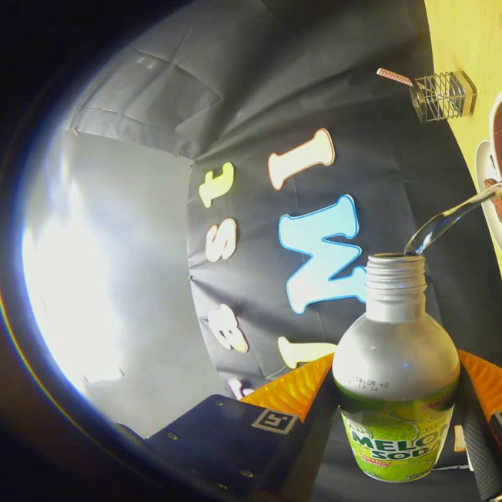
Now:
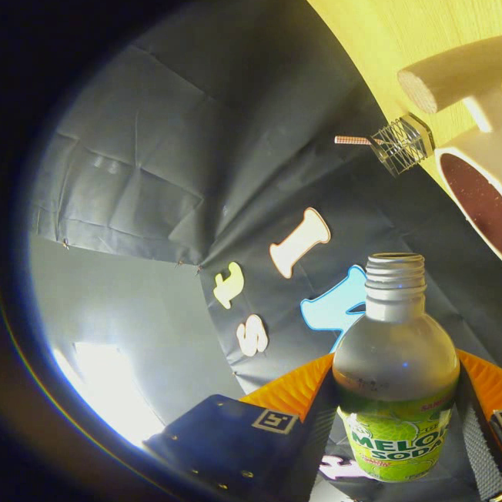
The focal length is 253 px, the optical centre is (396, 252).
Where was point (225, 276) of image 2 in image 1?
[215, 175]
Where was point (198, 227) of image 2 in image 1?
[207, 123]
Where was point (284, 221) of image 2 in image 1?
[293, 135]
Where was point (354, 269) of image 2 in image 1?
[346, 198]
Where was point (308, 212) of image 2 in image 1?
[320, 132]
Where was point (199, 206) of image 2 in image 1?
[216, 104]
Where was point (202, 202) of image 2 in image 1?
[220, 101]
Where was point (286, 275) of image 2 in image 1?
[276, 186]
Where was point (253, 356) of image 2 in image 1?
[215, 262]
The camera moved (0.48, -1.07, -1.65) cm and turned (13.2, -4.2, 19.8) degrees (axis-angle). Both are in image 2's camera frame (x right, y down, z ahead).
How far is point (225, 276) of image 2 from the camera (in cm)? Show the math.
In image 1: (215, 175)
Lens distortion: too large to triangulate
Depth: about 100.7 cm
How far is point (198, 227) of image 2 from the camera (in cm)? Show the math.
In image 1: (207, 123)
Lens distortion: too large to triangulate
Depth: about 88.4 cm
